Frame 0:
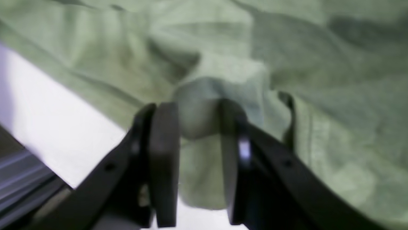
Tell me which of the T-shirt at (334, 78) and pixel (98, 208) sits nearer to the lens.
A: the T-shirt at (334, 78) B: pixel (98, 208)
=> B
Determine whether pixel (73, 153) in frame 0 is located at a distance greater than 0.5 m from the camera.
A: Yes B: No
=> B
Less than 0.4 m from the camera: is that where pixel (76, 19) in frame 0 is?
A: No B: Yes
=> B
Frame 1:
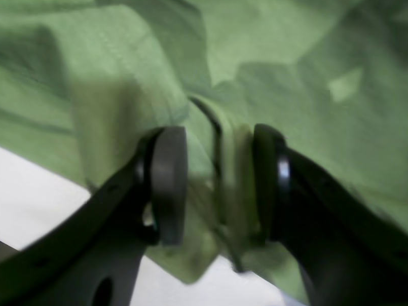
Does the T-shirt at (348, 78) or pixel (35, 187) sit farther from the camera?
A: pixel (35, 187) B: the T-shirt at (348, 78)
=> A
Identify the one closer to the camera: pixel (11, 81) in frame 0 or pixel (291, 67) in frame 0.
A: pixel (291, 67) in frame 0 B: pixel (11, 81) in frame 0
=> A
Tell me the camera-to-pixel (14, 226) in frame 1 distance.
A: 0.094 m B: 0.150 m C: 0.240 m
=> C
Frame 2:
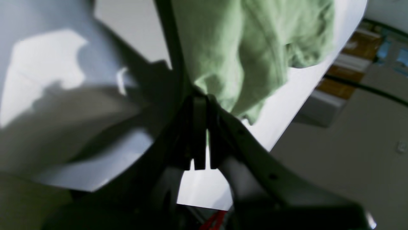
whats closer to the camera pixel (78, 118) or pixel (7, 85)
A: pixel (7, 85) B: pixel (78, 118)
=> A
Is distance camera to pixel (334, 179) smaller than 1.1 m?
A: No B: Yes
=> A
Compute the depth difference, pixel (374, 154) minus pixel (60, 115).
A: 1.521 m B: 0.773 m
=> A
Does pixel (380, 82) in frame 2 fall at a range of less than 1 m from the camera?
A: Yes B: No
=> B
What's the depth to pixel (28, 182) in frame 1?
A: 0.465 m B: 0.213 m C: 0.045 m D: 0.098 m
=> B
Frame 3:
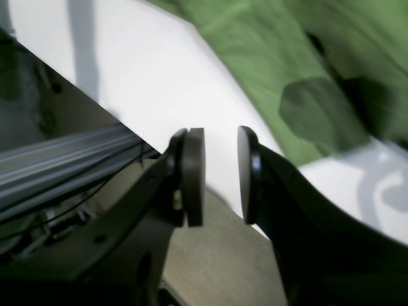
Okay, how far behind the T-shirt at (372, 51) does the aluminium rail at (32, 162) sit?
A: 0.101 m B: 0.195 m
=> B
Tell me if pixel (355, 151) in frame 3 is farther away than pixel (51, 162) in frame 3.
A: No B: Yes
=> A
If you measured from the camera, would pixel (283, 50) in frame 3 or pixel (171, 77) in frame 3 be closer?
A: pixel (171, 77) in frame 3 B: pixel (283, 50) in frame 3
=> B
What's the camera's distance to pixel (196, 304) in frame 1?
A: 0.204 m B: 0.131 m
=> A
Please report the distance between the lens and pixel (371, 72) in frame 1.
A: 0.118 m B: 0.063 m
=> A
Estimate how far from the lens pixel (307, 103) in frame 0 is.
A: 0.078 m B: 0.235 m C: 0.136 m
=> C
